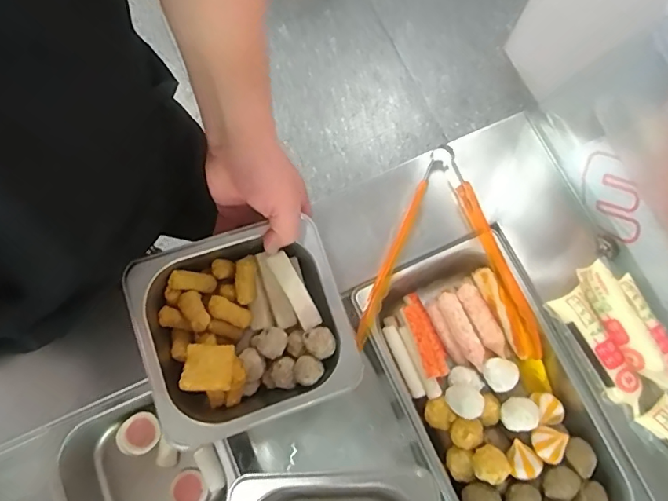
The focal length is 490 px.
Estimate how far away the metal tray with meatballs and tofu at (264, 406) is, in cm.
43.7
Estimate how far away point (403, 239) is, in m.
0.524
